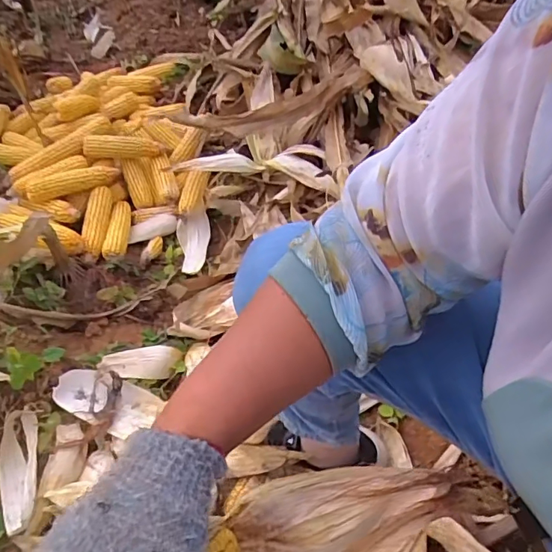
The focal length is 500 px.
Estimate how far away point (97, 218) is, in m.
1.12
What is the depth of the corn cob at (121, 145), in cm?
124.9
